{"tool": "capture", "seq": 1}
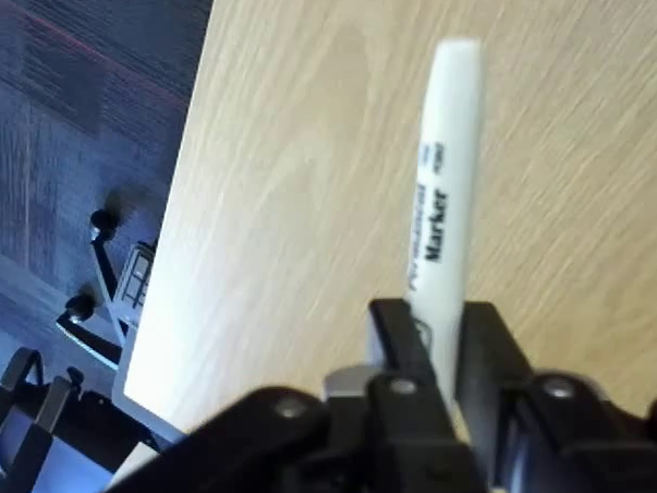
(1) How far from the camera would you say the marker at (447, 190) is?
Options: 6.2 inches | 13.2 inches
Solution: 6.2 inches
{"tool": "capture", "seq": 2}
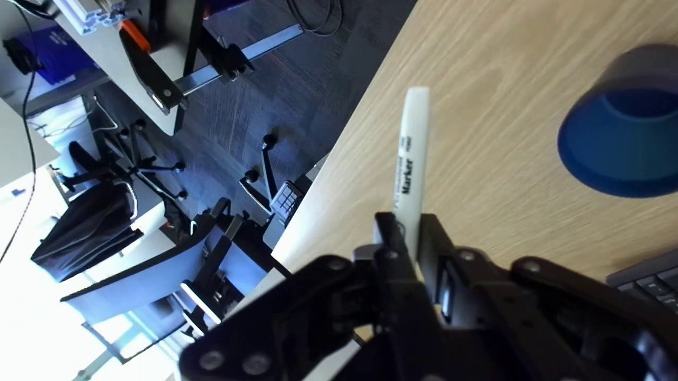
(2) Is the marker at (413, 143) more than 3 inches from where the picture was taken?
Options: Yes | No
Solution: Yes
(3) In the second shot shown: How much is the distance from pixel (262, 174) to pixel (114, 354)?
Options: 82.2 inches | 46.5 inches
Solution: 82.2 inches
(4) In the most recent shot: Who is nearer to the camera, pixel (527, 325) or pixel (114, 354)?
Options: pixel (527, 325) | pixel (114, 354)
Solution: pixel (527, 325)
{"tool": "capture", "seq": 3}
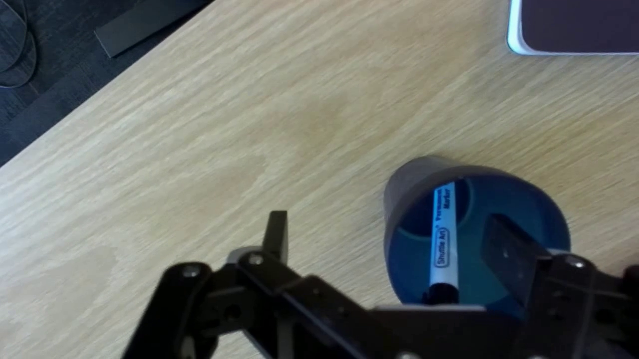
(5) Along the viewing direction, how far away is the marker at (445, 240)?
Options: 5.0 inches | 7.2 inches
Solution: 7.2 inches
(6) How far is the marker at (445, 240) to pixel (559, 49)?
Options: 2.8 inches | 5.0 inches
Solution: 5.0 inches
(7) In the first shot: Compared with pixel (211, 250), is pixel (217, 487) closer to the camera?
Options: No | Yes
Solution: Yes
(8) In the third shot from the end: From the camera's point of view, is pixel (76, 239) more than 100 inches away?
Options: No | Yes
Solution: No
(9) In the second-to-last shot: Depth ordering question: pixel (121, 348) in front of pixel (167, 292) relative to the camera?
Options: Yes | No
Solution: No
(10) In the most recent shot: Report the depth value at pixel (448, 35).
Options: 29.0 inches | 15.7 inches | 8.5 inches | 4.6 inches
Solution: 8.5 inches
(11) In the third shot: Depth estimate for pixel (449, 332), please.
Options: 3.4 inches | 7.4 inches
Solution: 3.4 inches
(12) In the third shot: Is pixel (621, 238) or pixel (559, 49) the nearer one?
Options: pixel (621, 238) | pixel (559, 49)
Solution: pixel (559, 49)
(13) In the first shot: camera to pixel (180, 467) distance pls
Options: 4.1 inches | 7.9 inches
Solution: 4.1 inches
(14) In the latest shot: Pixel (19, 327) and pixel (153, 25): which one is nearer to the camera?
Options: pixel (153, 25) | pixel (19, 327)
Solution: pixel (19, 327)
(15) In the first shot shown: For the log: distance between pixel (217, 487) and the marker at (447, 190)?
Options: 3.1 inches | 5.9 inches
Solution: 3.1 inches
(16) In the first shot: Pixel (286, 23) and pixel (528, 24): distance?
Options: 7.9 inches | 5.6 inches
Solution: 5.6 inches
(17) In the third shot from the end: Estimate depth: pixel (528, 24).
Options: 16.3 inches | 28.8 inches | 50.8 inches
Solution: 16.3 inches
